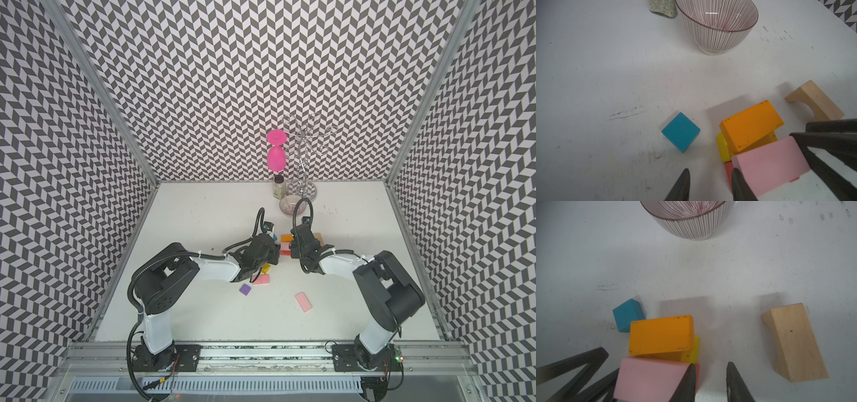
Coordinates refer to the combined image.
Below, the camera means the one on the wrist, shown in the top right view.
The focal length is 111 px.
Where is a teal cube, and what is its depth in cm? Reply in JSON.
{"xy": [680, 132], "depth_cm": 12.0}
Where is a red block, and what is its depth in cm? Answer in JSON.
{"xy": [728, 171], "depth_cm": 11.8}
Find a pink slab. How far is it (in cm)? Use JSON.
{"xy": [770, 163], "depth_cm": 9.3}
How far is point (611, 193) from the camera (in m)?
0.102
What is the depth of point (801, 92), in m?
0.163
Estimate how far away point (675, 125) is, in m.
0.121
